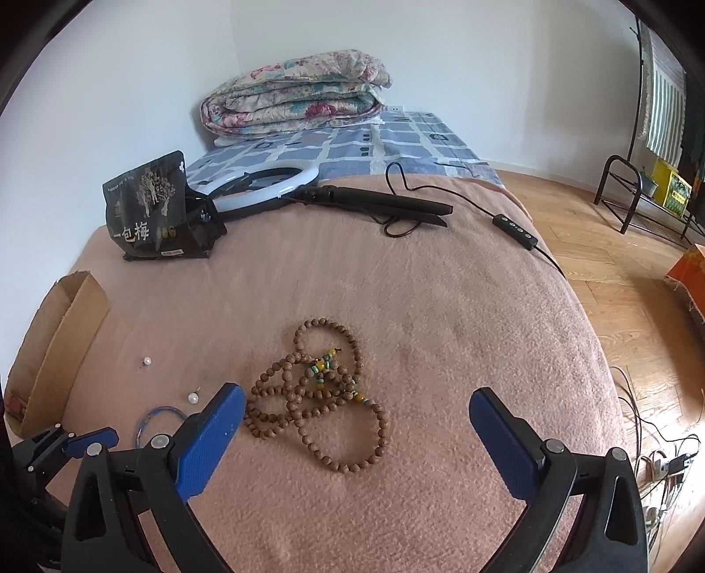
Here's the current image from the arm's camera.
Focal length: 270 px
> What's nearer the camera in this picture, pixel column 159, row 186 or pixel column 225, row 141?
Of pixel column 159, row 186 and pixel column 225, row 141, nearest the camera position is pixel column 159, row 186.
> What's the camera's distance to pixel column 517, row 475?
Pixel column 517, row 475 appears at a camera distance of 2.4 inches.
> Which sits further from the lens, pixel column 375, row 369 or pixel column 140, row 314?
Of pixel column 140, row 314 and pixel column 375, row 369, the one farther from the camera is pixel column 140, row 314.
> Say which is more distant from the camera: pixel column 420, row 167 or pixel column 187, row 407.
Of pixel column 420, row 167 and pixel column 187, row 407, the one sitting further away is pixel column 420, row 167.
